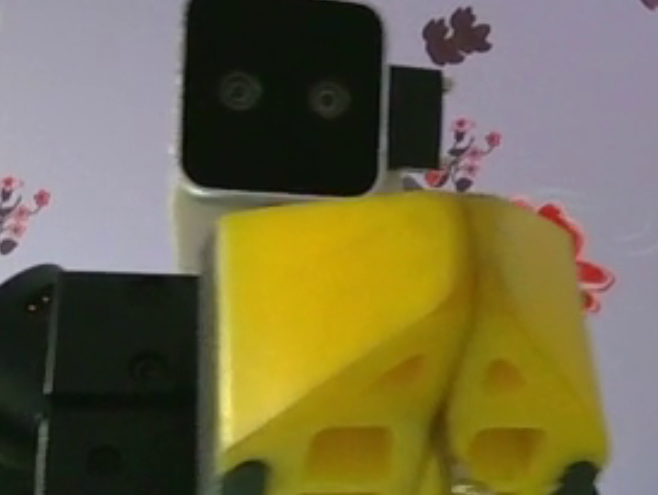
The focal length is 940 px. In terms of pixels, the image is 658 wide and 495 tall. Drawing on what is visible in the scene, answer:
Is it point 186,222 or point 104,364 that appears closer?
point 104,364

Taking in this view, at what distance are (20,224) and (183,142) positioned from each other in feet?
1.99

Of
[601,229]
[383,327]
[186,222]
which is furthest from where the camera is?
[601,229]

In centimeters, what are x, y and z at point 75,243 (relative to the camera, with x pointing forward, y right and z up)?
(75.2, -19.7, 0.2)

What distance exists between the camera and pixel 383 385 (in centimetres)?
10.3

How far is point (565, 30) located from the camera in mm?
763

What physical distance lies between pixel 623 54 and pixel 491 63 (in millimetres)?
111

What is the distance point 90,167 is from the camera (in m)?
0.76

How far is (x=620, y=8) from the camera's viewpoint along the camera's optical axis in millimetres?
765

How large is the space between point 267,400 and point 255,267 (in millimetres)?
17

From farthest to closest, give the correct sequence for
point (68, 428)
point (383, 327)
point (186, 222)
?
point (186, 222) → point (68, 428) → point (383, 327)

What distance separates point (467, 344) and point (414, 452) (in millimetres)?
18

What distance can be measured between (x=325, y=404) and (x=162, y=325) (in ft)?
0.24

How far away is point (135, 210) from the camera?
75.1cm

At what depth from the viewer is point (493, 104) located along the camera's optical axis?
75.6cm

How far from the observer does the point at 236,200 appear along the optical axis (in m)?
0.19

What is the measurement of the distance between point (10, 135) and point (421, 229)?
71.1 centimetres

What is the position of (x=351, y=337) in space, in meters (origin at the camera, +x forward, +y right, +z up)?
(0.103, 0.003, -0.010)

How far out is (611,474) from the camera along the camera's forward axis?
72.2 cm

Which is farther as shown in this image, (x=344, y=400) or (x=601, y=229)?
(x=601, y=229)

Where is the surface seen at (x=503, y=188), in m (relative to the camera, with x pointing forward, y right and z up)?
(0.749, 0.141, 0.047)

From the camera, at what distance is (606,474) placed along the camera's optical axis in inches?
28.43

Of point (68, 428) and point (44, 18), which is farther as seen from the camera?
point (44, 18)
